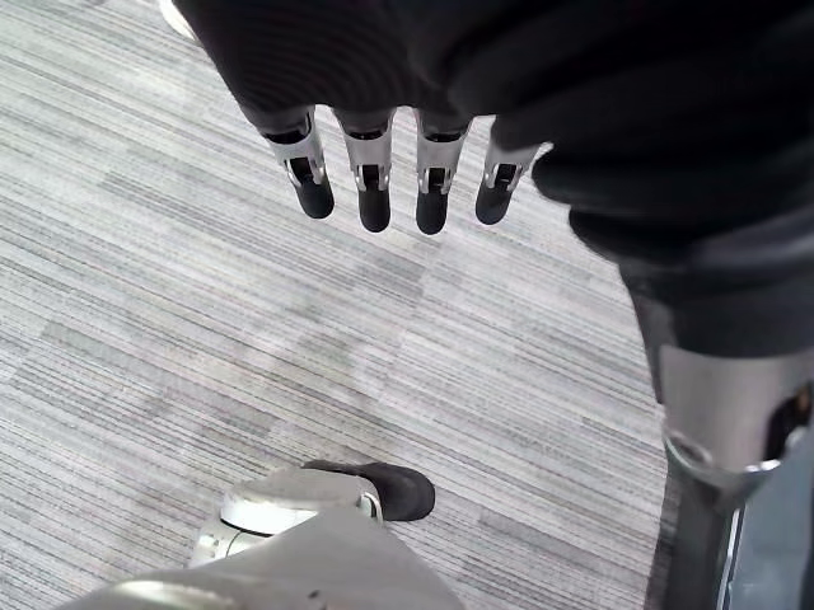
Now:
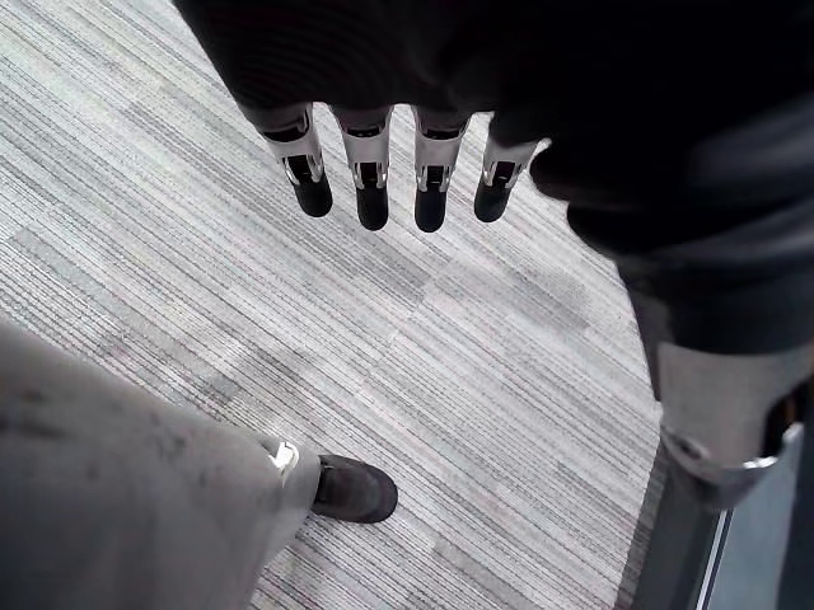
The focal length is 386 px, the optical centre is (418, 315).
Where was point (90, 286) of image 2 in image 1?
[122, 359]
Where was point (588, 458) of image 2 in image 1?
[611, 407]
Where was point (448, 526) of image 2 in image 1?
[488, 498]
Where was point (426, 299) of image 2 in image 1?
[425, 291]
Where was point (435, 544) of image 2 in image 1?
[479, 516]
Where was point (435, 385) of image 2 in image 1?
[451, 372]
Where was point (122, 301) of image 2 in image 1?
[153, 365]
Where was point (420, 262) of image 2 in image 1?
[412, 256]
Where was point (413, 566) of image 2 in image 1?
[464, 539]
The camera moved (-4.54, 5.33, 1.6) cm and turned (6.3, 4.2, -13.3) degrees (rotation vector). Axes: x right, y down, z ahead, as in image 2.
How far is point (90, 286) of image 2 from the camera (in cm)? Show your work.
Match in image 1: (122, 359)
Lens distortion: small
Without the rotation = (122, 359) rotated by (-6.3, -4.2, 13.3) degrees = (64, 328)
Shift in y = 328 - 286 = 42 px
Pixels from centre = 328 - 315 = 13 px
Depth = (focal length * move down - pixels from centre * move ahead) / shift = (386 * 5.33 - 13 * 1.6) / 42 = (2057.38 - 20.8) / 42 = 2036.58 / 42 = 48.5 cm
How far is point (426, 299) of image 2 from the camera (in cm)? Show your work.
Match in image 1: (425, 291)
Lens distortion: small
Without the rotation = (425, 291) rotated by (-6.3, -4.2, 13.3) degrees = (397, 332)
Shift in y = 332 - 299 = 33 px
Pixels from centre = 332 - 315 = 17 px
Depth = (focal length * move down - pixels from centre * move ahead) / shift = (386 * 5.33 - 17 * 1.6) / 33 = (2057.38 - 27.2) / 33 = 2030.18 / 33 = 61.5 cm
